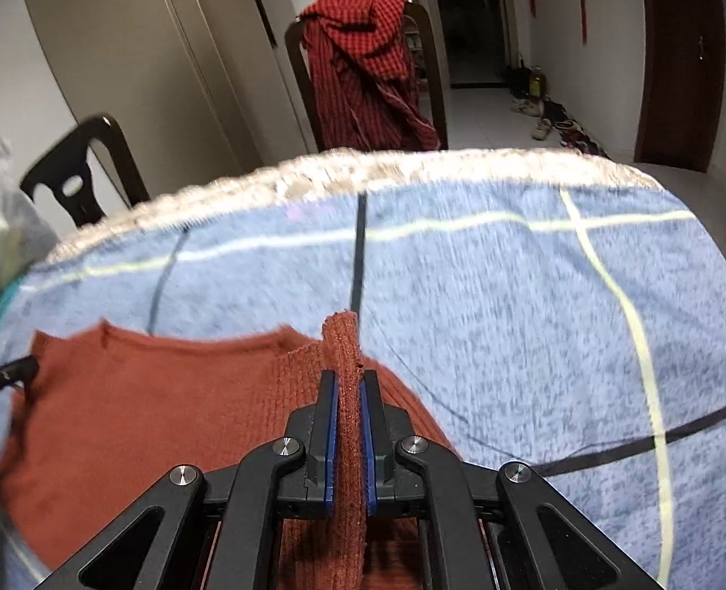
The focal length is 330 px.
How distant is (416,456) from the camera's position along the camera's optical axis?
0.247ft

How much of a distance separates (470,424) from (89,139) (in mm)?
768

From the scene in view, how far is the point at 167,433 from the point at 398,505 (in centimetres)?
15.0

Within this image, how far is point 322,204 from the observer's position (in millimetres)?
245

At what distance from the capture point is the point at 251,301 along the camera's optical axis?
209 millimetres

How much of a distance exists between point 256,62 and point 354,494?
3.614 feet

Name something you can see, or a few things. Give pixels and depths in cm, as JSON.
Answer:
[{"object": "sweater", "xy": [175, 410], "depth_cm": 16.4}, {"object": "red checked garment", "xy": [364, 42], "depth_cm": 65.7}, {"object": "dark wooden chair", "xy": [431, 69], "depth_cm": 74.1}]

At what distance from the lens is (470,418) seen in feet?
0.462

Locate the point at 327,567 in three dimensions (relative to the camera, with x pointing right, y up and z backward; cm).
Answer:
(-1.0, -9.2, -8.5)

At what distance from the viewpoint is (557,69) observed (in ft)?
5.944

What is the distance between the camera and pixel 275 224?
0.243m

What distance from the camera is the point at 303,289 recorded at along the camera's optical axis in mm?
208

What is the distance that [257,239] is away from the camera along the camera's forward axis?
0.239 meters

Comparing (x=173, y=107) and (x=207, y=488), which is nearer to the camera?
(x=207, y=488)

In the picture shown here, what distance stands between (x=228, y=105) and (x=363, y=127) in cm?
37.4

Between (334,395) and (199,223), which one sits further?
(199,223)

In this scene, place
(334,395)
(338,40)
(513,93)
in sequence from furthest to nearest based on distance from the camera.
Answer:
(513,93) > (338,40) > (334,395)

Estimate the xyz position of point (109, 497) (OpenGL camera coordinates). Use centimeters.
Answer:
(-13.8, -11.3, -11.8)
